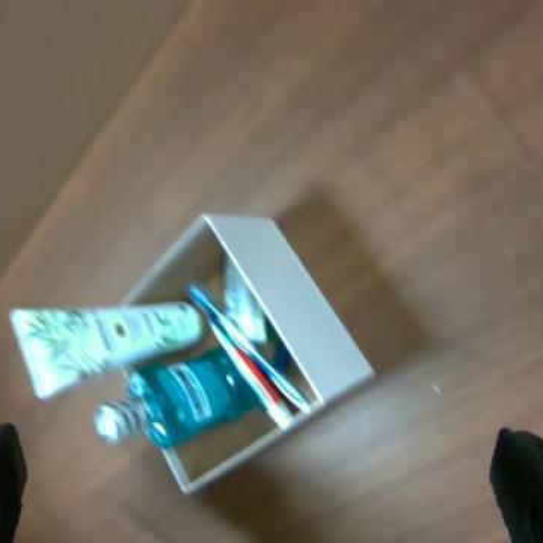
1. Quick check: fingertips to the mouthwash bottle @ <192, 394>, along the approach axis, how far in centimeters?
29.2 cm
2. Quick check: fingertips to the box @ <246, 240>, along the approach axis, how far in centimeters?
33.6 cm
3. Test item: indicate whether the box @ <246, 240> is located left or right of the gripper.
Left
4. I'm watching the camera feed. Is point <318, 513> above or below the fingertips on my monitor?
Below
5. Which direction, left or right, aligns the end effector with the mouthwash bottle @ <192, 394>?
Left
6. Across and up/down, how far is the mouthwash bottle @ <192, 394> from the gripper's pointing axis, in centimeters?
Left: 7.4 cm; down: 22.2 cm
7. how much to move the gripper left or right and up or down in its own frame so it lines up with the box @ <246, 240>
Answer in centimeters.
Left: 2.3 cm; down: 8.6 cm
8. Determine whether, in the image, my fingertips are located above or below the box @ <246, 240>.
Below
